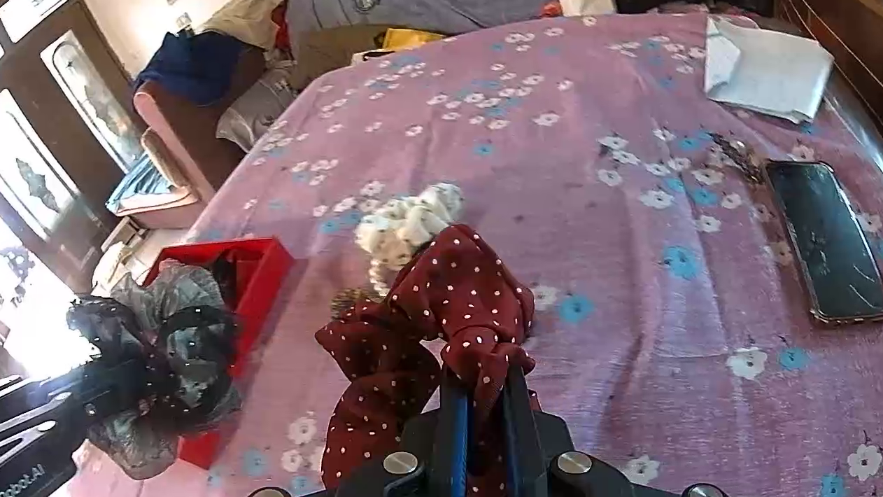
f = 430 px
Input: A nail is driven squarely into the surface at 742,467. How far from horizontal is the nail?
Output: ~90°
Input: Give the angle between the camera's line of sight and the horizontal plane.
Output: ~43°
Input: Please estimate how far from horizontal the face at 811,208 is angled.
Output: ~1°
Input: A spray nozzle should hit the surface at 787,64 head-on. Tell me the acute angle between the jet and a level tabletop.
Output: ~87°
